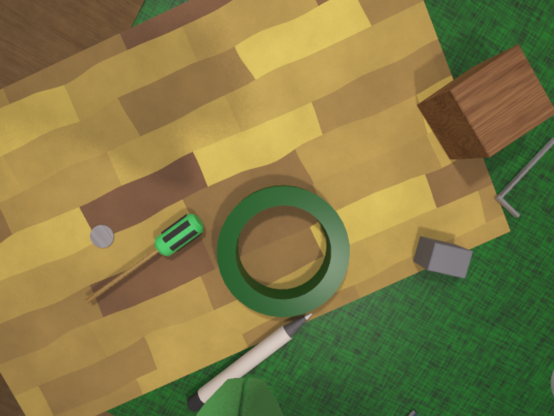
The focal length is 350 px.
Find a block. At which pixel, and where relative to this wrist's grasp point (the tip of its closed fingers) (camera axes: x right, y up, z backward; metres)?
(442, 256), offset (0.142, 0.024, -0.149)

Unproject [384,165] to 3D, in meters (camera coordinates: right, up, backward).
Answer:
(0.091, 0.036, -0.293)

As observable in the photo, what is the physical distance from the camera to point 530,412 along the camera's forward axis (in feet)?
1.056

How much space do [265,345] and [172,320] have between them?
0.084 metres

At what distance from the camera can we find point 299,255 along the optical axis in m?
0.300

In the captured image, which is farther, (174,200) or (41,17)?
(41,17)

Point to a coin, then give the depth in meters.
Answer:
[102, 236], 0.292 meters

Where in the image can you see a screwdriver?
(164,245)

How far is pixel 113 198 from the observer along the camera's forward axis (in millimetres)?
290

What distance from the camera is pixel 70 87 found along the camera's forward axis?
0.280 meters

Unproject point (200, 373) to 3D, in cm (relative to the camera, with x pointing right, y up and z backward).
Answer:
(-6.8, -14.8, -31.0)

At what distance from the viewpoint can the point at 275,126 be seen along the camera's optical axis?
0.287 m

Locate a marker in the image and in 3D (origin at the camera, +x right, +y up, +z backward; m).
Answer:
(247, 361), at (-0.025, -0.131, -0.296)

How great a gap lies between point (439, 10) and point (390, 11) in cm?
4.0

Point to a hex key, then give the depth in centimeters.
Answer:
(518, 177), 29.3 centimeters

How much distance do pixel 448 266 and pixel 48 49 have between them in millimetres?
1338

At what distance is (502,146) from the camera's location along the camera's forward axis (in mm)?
239

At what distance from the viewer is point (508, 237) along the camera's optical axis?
0.303m

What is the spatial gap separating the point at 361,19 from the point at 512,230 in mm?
221

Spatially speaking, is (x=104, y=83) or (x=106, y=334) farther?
(x=106, y=334)

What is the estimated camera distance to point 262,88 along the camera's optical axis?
0.931ft
